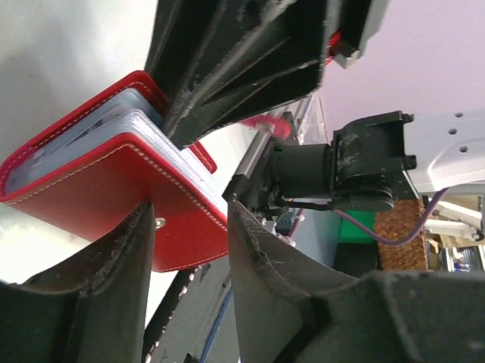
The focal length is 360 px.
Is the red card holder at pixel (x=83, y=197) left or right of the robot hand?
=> I'd say left.
